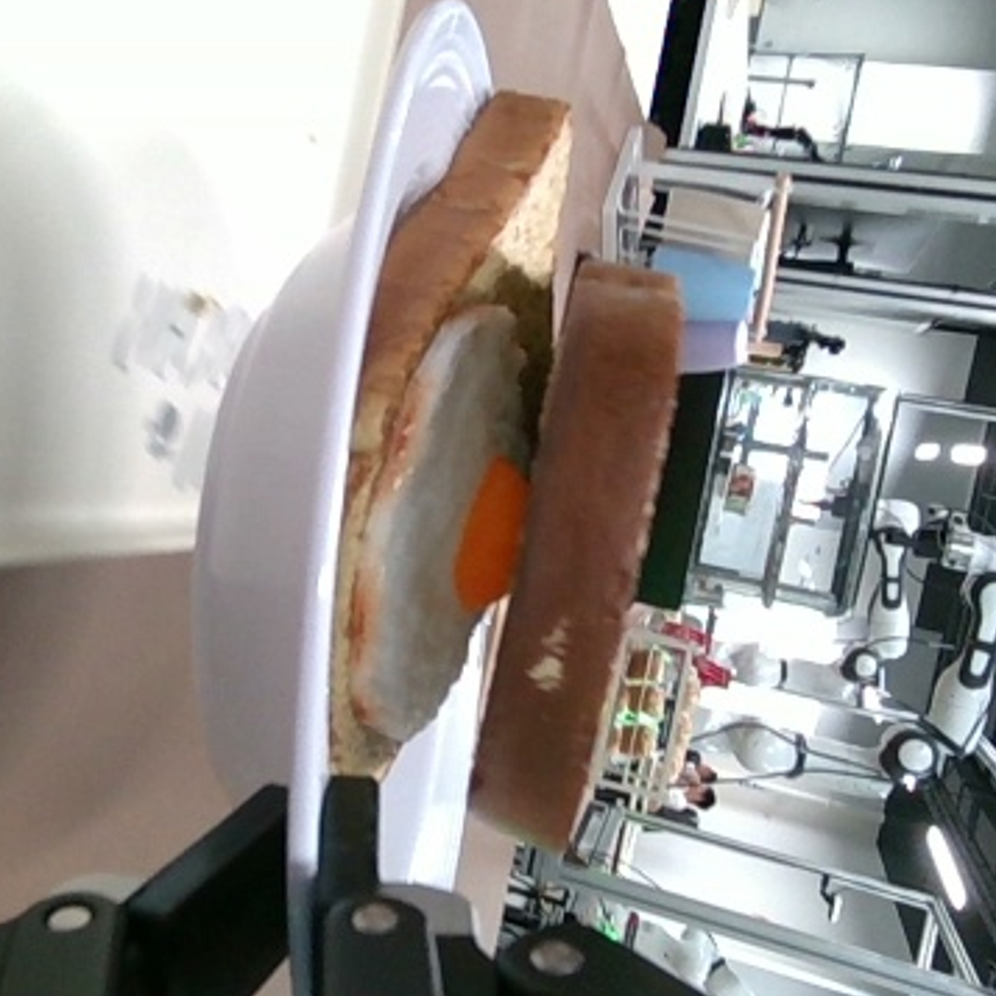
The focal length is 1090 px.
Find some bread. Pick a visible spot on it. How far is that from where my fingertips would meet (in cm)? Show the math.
Where the fingertips would meet: pixel (303, 876), depth ≈ 16.4 cm
Bread: pixel (615, 386), depth ≈ 15.7 cm
Ahead = object depth − fingertip depth = 15.7 − 16.4 = -0.7 cm
Right of the fingertips ≈ 4.6 cm
Down from the fingertips ≈ -7.4 cm
Total distance = √(ahead² + right² + down²) = √((-0.7)² + 4.6² + (-7.4)²) = 8.7 cm
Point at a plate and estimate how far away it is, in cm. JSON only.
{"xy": [272, 498], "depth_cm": 15.8}
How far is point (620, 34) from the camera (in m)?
1.071
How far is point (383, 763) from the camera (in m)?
0.188
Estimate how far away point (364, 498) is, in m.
0.159
